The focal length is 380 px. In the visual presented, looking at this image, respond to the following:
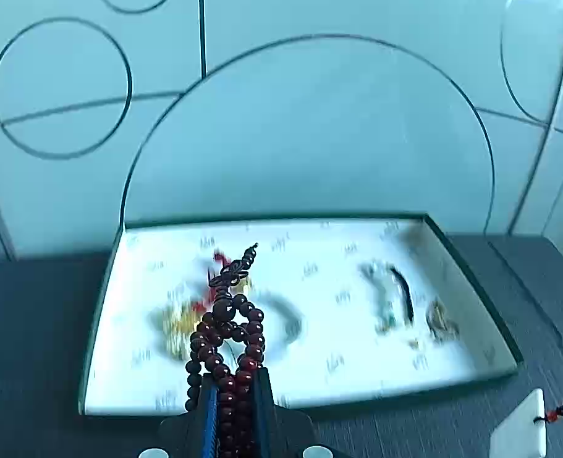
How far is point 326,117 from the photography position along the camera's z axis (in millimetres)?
382

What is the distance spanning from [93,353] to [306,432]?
0.20m

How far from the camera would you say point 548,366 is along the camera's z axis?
0.28 meters

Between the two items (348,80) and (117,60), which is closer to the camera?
(117,60)

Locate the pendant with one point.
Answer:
[517,440]

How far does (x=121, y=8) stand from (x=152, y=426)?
34.1 cm

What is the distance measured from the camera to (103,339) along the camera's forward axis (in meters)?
0.26

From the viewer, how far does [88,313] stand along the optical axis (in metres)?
0.30

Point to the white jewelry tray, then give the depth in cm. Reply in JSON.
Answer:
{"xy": [133, 371], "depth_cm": 25.2}

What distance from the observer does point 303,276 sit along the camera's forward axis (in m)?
0.36

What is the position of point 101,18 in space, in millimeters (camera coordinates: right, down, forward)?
(-152, -200, 278)

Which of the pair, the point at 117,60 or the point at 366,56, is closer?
the point at 117,60

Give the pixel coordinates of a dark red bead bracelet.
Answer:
(228, 340)

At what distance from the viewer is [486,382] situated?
245 mm

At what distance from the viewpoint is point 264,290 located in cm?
33.6

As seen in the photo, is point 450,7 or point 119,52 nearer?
point 119,52

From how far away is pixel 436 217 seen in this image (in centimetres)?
48.6

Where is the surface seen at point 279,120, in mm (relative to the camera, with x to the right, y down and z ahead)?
(0, -110, 376)

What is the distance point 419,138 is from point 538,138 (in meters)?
0.21

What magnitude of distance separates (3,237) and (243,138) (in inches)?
12.24
